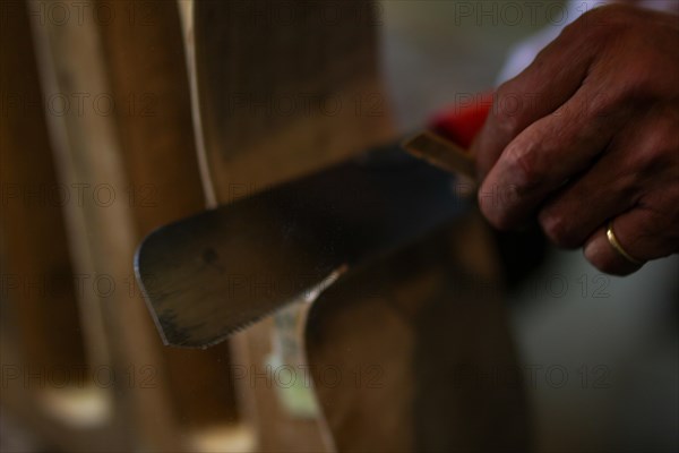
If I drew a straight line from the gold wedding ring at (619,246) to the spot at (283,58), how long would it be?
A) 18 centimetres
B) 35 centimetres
A
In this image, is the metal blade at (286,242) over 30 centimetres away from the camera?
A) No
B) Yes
B
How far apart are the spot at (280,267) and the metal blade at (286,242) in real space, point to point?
1 centimetre
